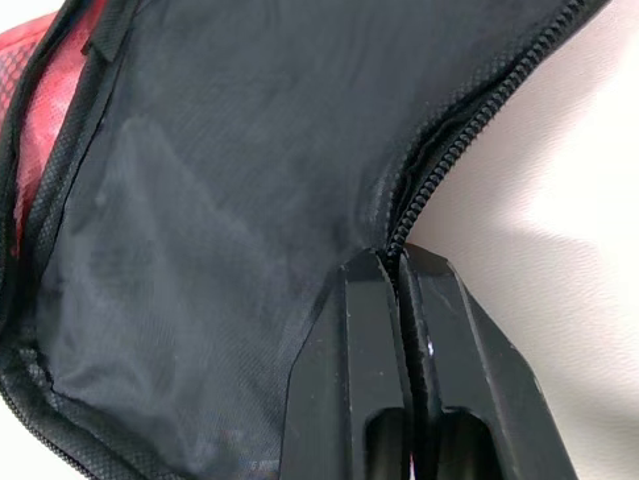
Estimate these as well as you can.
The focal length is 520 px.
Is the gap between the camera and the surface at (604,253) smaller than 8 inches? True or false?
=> True
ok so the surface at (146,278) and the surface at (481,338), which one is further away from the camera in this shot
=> Probably the surface at (146,278).
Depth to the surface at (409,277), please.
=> Depth: 3.1 inches.
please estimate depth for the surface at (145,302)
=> 5.3 inches from the camera.
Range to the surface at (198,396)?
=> Roughly 4.7 inches.
